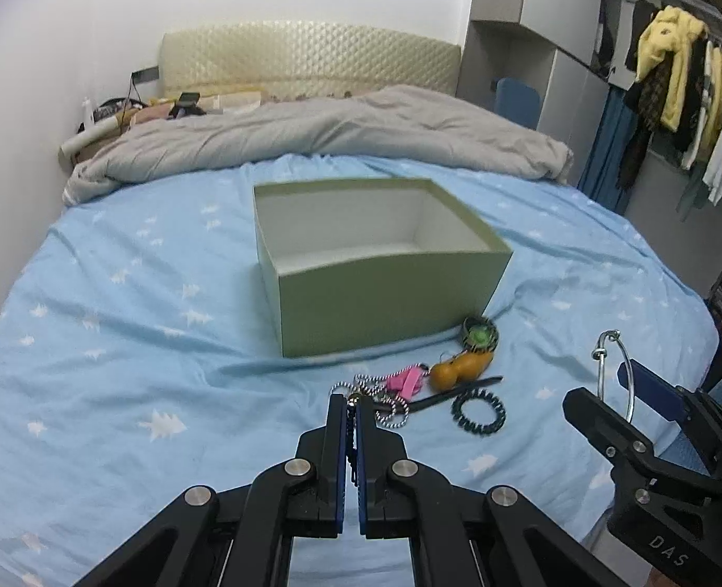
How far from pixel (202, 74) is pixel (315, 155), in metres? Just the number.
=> 1.221
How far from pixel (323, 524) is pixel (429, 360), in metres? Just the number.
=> 0.281
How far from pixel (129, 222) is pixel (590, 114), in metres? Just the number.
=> 2.658
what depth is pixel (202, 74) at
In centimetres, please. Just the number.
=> 127.7
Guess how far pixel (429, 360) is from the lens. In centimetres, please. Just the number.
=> 32.6
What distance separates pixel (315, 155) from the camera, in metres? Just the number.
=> 0.757
